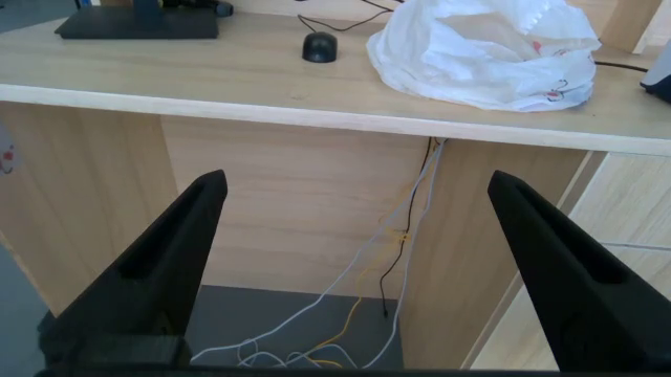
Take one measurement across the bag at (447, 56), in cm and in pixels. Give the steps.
Actual size ~ 27.7 cm
Edges: (369, 56), (590, 56)
Apparent size = 590 - 369 = 221 px
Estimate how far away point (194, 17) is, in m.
0.604
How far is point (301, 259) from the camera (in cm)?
118.1
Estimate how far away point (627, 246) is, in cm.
48.3
